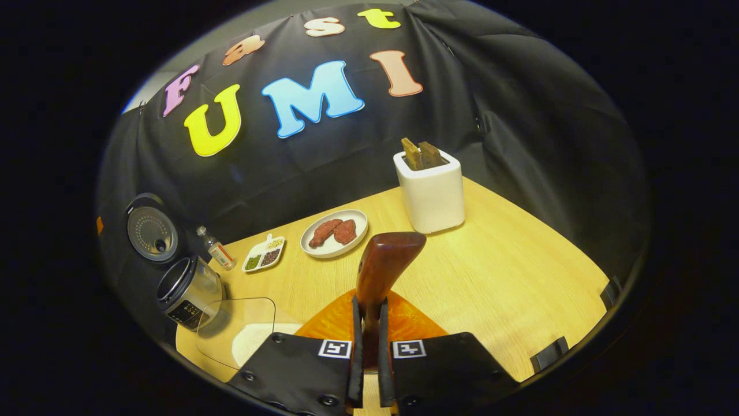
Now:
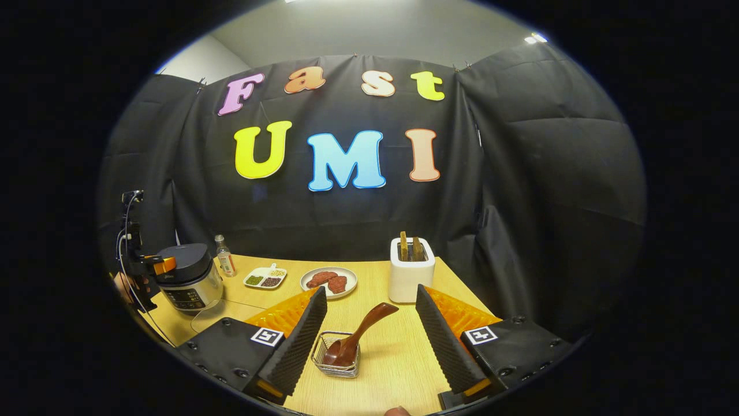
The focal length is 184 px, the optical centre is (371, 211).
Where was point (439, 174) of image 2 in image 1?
[421, 86]
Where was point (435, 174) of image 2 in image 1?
[417, 87]
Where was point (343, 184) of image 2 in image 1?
[316, 118]
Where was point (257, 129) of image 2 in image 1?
[205, 106]
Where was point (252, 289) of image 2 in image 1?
[254, 274]
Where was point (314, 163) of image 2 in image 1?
[276, 110]
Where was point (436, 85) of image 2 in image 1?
[388, 17]
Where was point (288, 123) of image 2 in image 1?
[236, 86]
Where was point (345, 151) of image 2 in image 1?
[307, 87]
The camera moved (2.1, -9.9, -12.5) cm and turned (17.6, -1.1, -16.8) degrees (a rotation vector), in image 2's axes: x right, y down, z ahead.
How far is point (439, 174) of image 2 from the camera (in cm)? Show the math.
Same point in image 1: (421, 86)
Lens distortion: too large to triangulate
Depth ≈ 88.5 cm
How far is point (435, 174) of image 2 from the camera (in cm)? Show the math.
Same point in image 1: (417, 87)
Lens distortion: too large to triangulate
Depth ≈ 88.0 cm
